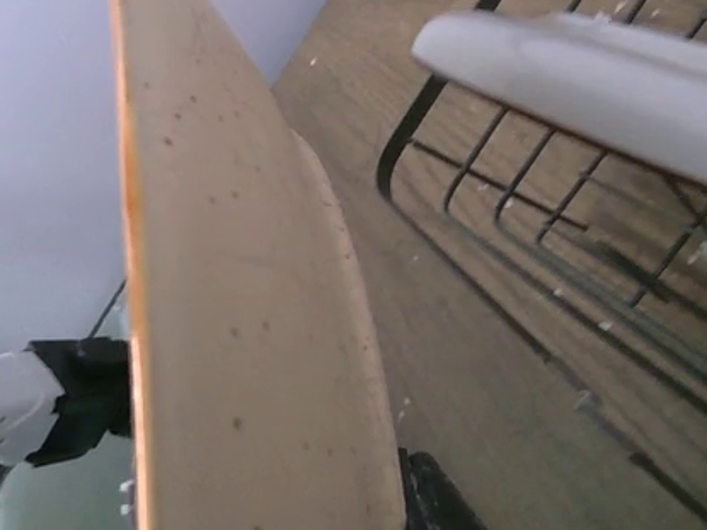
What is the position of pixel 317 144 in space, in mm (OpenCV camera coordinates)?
(-32, -106, 581)

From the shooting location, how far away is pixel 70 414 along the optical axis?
0.45 m

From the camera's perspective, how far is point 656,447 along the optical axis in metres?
0.28

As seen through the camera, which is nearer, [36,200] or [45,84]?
[45,84]

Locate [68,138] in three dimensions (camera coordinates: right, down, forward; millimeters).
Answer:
(-313, -139, 712)

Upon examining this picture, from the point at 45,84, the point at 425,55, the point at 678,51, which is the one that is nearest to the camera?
the point at 678,51

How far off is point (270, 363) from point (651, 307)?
0.28 m

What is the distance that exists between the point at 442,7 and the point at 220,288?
0.49 metres

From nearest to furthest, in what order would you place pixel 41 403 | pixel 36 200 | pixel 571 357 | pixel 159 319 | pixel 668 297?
pixel 159 319 < pixel 668 297 < pixel 571 357 < pixel 41 403 < pixel 36 200

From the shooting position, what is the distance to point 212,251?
0.07m

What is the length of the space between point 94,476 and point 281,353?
705 mm

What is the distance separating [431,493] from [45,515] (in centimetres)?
81.7

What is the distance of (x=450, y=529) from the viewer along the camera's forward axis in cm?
7.0

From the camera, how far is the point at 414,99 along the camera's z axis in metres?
0.49

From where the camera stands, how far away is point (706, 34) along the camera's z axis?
0.33m

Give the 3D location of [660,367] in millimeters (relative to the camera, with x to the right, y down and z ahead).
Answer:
(131, 44, 290)

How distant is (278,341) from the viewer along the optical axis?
2.80 inches

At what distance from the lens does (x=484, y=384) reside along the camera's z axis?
357mm

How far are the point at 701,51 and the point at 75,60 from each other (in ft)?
2.20

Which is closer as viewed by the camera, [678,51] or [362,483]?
[362,483]

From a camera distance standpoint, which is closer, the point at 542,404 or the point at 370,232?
the point at 542,404

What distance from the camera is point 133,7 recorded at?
75 mm
